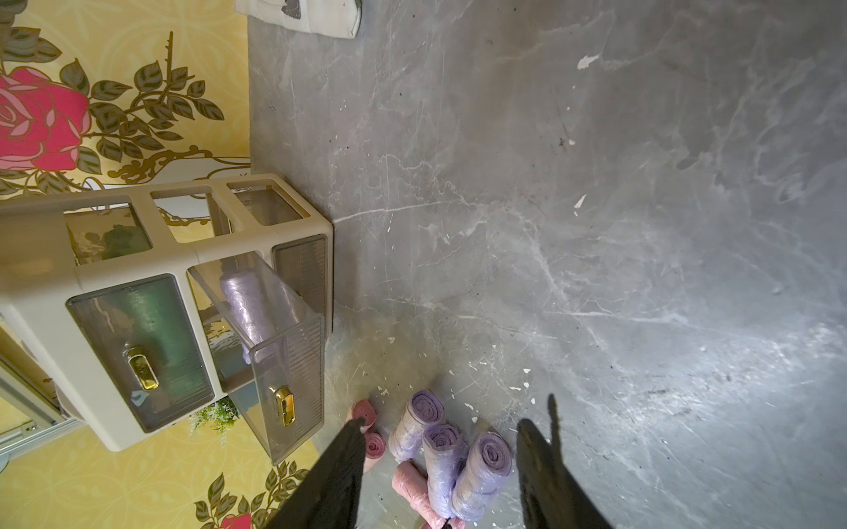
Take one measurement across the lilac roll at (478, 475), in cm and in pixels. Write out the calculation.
Actual size ≈ 3.6 cm
Edges: (463, 469), (502, 486)
Size in pixels = √((502 − 463)² + (486 − 469)²) = 43 px
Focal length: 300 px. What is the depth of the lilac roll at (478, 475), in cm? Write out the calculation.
Depth = focal length × actual size ÷ size in pixels = 300 × 3.6 ÷ 43 = 25.1 cm
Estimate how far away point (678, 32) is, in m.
0.13
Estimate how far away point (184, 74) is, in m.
0.41
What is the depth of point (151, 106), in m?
0.42
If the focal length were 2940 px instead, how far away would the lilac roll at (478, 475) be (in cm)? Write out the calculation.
Depth = focal length × actual size ÷ size in pixels = 2940 × 3.6 ÷ 43 = 246.1 cm
